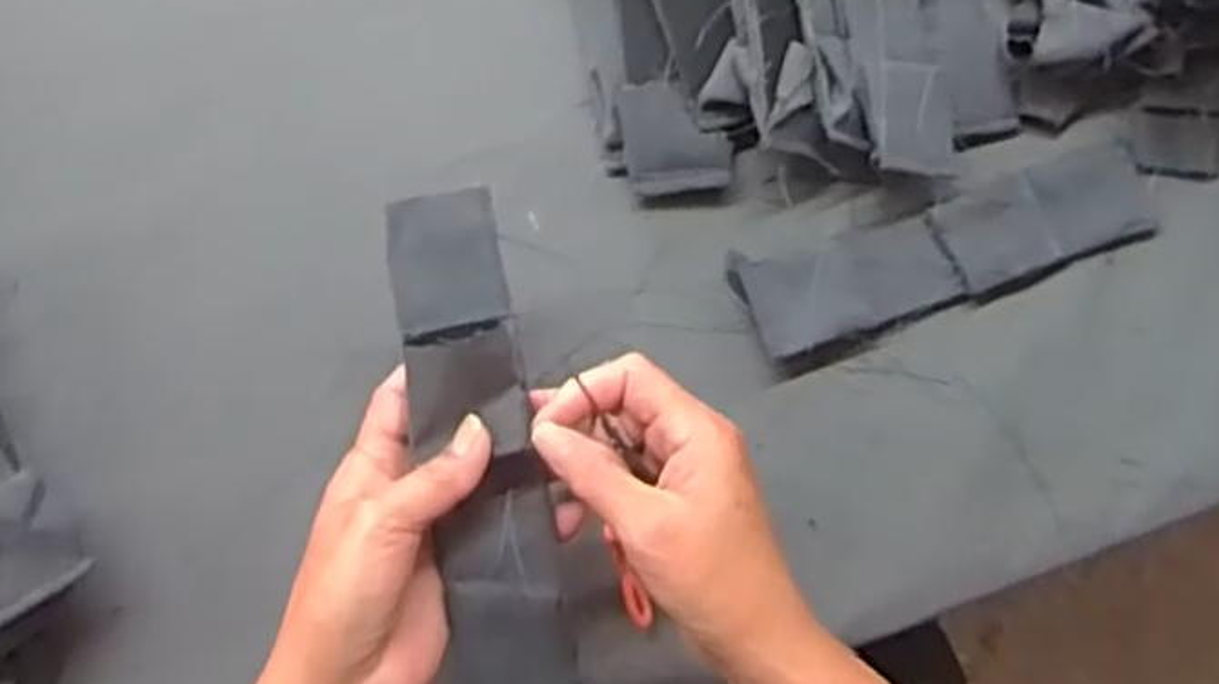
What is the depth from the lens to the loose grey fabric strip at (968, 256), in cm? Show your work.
Opposite edges: (749, 319), (1151, 197)
True span across the view ≈ 19.7 cm
Apparent span = √((1151 − 749)² + (319 − 197)²) = 420 px
Focal length ≈ 1170 px
Depth = focal length × true span ÷ apparent span = 1170 × 19.7 ÷ 420 = 54.9 cm
